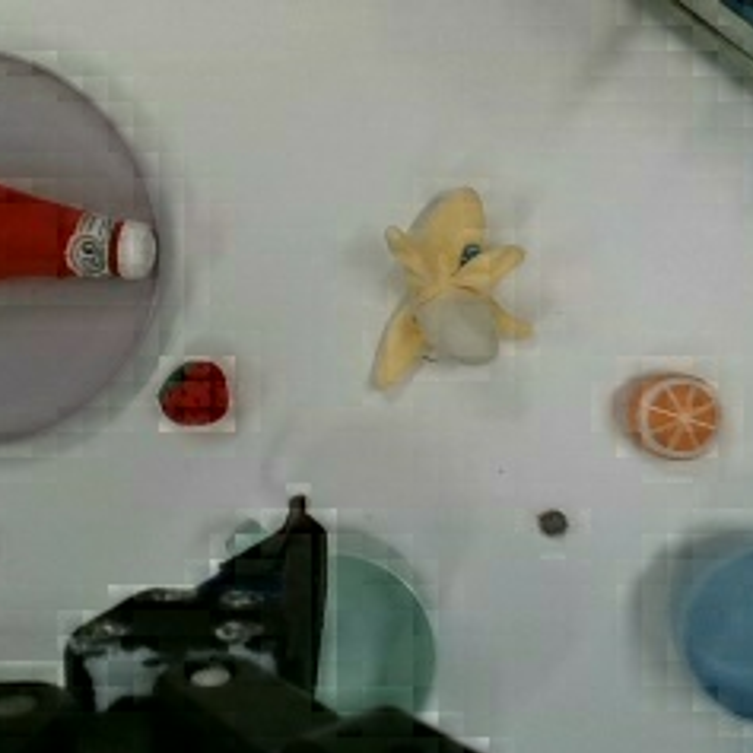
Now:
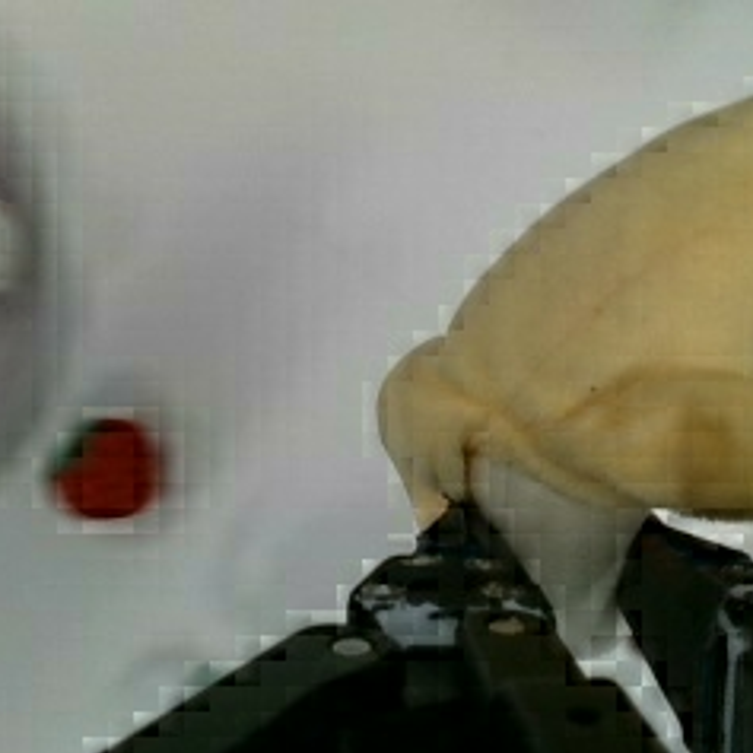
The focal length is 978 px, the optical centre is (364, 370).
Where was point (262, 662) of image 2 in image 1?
on the gripper
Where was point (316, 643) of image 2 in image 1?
on the gripper
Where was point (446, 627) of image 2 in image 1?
on the gripper
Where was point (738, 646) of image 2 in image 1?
on the gripper
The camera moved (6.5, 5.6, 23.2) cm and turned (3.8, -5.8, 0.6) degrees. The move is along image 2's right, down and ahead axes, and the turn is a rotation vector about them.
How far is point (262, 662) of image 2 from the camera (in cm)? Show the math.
Match in image 1: it moves with the camera, so can't triangulate
Estimated depth ≈ 10.6 cm
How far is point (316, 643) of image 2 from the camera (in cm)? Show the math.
Match in image 1: it moves with the camera, so can't triangulate
Estimated depth ≈ 10.8 cm
